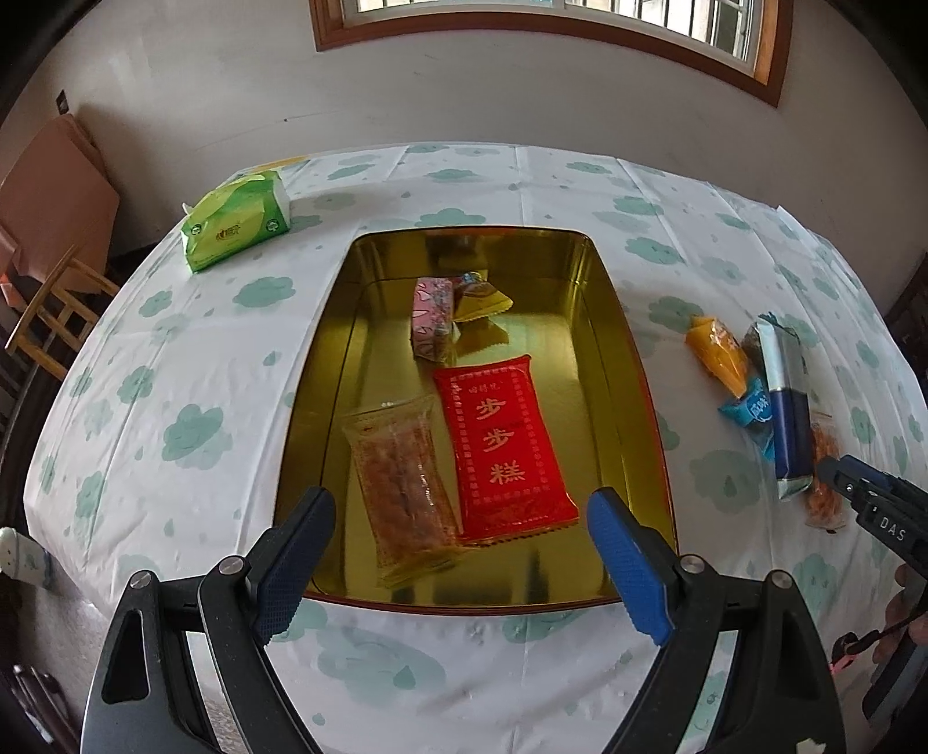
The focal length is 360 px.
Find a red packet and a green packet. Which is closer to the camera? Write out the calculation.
Red packet: pixel (510, 485), depth: about 17.6 cm
Green packet: pixel (243, 213), depth: about 30.2 cm
Depths: 17.6 < 30.2
Answer: red packet
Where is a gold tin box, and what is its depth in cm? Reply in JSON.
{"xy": [565, 318], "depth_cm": 25.5}
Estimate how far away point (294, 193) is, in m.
0.405
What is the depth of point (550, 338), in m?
0.245
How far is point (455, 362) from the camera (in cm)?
23.6
